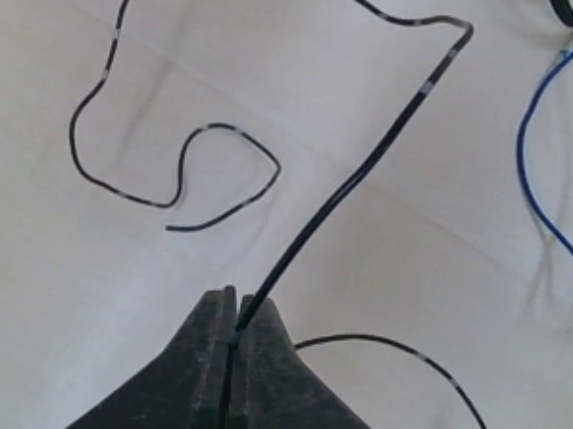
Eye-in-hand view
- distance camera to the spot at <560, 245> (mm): 264
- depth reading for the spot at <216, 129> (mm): 267
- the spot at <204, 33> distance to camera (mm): 269
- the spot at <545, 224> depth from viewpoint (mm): 263
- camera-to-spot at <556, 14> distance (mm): 257
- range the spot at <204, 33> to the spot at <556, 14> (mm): 121
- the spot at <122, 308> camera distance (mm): 263
